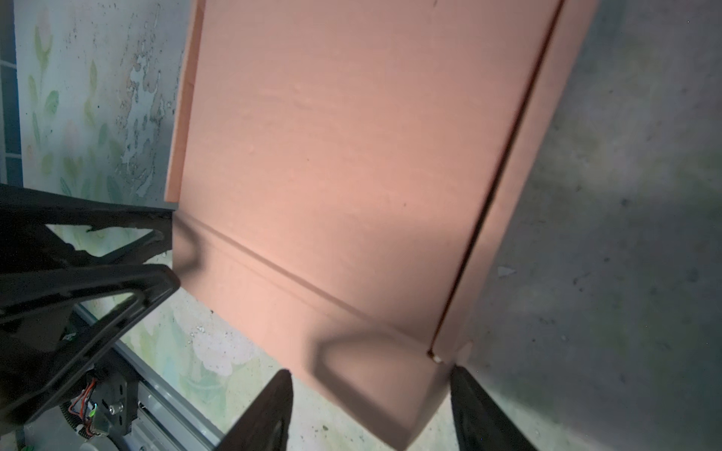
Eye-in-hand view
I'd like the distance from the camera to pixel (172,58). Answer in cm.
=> 19.5 cm.
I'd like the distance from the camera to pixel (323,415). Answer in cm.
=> 15.8 cm.
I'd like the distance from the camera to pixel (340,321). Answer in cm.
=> 9.4 cm.
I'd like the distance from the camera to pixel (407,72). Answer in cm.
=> 7.8 cm.
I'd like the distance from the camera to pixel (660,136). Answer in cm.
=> 8.5 cm.
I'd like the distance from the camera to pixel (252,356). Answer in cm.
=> 18.3 cm.
